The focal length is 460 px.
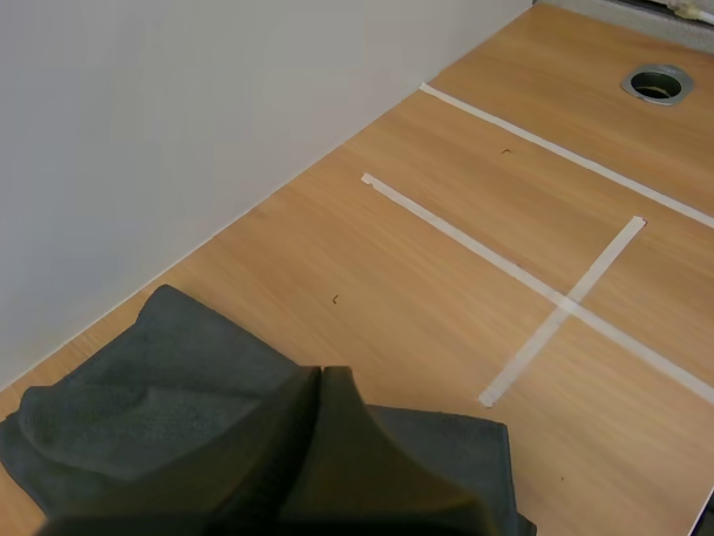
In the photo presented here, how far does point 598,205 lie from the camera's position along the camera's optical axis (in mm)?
438

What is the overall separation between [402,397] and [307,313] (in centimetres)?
11.2

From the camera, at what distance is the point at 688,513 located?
11.23 inches

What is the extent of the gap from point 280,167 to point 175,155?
0.12 metres

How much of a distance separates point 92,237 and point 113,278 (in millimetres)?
50

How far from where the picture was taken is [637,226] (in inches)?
16.47

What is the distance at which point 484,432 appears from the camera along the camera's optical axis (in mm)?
307

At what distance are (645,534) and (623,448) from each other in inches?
2.06

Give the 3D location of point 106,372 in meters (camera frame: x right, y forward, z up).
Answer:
(-0.210, 0.386, -0.088)

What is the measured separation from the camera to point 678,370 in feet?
1.11

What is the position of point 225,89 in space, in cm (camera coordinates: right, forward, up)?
(-11.0, 38.4, 14.9)

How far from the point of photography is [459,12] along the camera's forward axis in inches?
21.41

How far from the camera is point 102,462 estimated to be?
0.34m

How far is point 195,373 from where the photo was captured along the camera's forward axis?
1.231 feet

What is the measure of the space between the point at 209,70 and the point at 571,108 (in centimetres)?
40.3

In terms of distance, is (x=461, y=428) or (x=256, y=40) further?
(x=256, y=40)

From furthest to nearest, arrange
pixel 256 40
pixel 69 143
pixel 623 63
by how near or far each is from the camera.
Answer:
1. pixel 623 63
2. pixel 256 40
3. pixel 69 143

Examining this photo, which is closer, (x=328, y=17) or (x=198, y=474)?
(x=198, y=474)

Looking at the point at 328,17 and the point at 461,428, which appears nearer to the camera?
the point at 461,428

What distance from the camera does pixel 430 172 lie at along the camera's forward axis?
0.49 metres

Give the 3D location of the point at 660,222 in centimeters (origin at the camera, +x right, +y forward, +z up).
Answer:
(28.7, 41.8, 4.3)

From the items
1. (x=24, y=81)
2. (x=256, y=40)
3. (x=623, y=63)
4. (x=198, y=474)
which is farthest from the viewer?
(x=623, y=63)

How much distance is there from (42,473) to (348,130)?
0.42m
